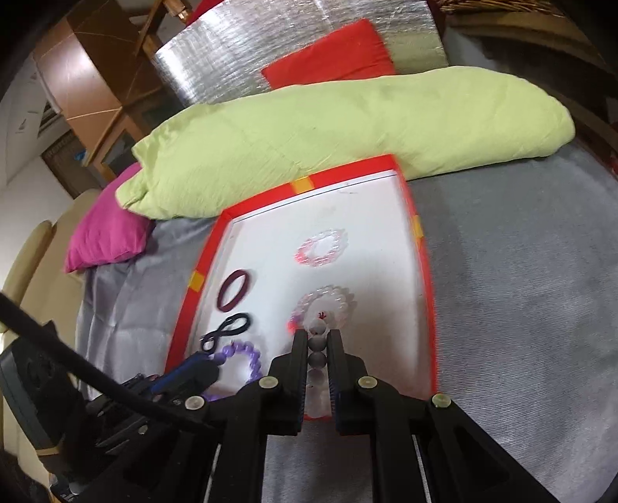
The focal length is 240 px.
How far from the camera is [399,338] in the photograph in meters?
0.156

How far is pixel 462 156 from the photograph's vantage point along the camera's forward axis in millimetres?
224

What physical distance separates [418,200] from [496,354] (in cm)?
18.1

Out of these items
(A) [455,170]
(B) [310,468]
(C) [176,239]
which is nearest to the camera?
(B) [310,468]

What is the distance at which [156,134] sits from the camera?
0.419 metres

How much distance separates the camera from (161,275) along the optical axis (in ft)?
1.394

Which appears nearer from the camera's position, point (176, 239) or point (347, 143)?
point (347, 143)

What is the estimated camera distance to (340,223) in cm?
25.9

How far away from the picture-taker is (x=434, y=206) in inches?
9.09

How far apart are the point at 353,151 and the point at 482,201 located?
162 millimetres

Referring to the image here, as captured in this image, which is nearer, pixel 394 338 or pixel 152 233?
pixel 394 338

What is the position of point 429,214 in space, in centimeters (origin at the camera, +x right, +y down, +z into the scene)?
(12.5, -4.1, 22.7)

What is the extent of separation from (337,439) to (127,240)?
0.605 m

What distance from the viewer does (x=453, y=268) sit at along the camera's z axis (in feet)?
0.586

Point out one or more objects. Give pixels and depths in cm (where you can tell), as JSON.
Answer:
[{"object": "red-rimmed white tray", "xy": [425, 272], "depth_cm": 15.7}, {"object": "white bead bracelet", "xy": [319, 344]}, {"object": "magenta cushion", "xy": [107, 236]}]

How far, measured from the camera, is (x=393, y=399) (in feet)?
0.214

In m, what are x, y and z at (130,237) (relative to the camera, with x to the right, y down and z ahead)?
(-0.439, -0.045, 0.472)

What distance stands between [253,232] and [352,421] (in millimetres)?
293
